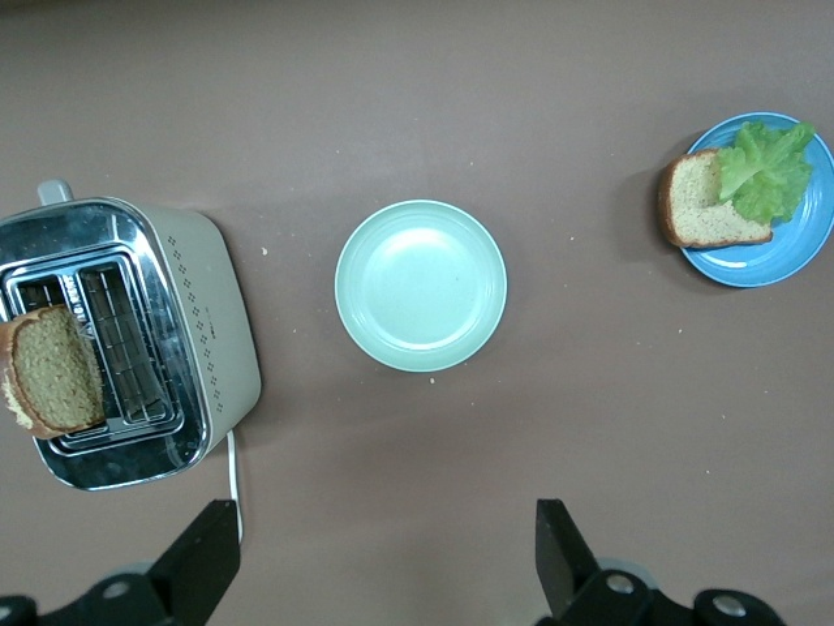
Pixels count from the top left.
(1) Tell me the sideways offset of the toaster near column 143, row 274 relative to the end effector.
Options: left 22.1 cm | right 22.1 cm
Solution: left 22.1 cm
(2) What's the forward offset of the toaster from the fingertips along the tool axis?
Options: 12.1 cm | 26.0 cm
Solution: 26.0 cm
(3) In the gripper's frame of reference, is the toaster up or down from the jaws' axis, and how much?
Options: down 7.6 cm | up 7.6 cm
Solution: up 7.6 cm
